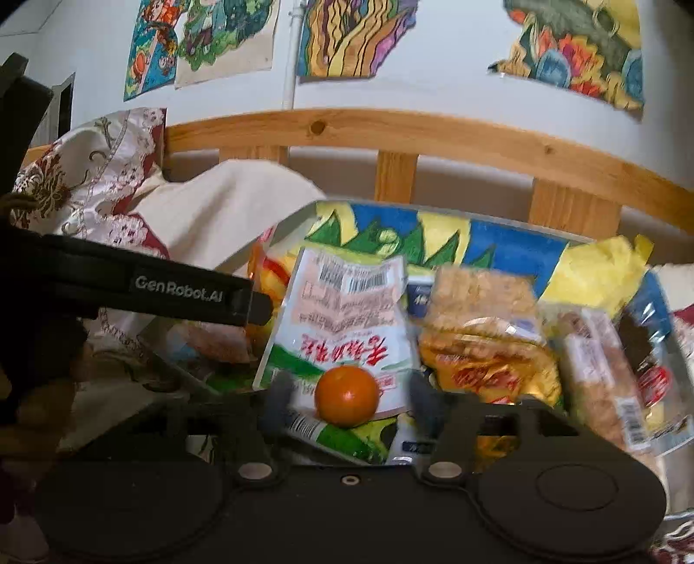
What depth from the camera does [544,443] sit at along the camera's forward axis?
60 millimetres

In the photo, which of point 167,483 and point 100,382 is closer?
point 167,483

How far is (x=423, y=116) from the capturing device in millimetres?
325

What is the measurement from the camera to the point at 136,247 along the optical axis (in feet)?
0.869

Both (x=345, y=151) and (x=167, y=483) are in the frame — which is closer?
(x=167, y=483)

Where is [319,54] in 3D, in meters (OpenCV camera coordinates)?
(-0.047, -0.376, 0.393)

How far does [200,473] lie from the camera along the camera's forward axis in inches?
1.99

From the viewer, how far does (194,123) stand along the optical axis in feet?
1.470

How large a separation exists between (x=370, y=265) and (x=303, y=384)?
147 millimetres

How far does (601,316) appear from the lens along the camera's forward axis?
16.4 cm

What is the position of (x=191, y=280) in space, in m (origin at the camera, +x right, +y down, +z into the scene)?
(-0.058, -0.007, 0.109)

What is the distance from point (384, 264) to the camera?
284 millimetres

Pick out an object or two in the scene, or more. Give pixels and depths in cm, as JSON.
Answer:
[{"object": "black bar", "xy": [130, 286], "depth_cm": 8.9}]

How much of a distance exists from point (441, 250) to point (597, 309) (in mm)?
159

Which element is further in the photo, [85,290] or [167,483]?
[85,290]

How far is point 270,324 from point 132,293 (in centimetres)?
11.9

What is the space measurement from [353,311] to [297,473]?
18.0cm

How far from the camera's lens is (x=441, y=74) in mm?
351
